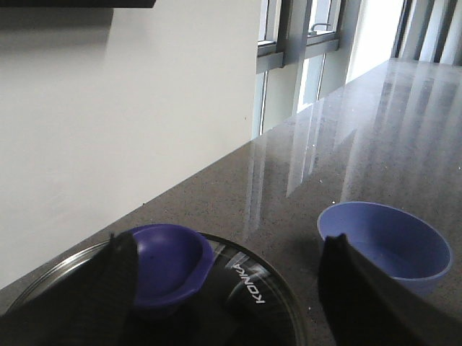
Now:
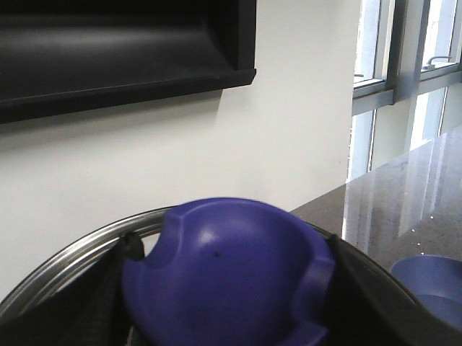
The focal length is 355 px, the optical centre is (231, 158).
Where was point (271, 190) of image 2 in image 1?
[177, 149]
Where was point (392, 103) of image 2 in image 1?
[281, 66]
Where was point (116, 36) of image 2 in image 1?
out of view
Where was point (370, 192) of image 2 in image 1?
[275, 149]
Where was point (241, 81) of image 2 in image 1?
[140, 4]
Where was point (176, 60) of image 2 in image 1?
out of view
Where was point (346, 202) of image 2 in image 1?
[253, 160]
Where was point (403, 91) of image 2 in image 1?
[292, 54]
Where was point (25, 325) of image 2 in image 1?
on the gripper
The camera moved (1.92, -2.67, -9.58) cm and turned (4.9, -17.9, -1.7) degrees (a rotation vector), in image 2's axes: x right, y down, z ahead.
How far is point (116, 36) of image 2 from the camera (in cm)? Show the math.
Match in image 1: out of view, so can't triangulate
Depth: about 40.4 cm
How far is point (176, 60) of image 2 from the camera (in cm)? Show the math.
Match in image 1: out of view, so can't triangulate
Depth: about 45.5 cm
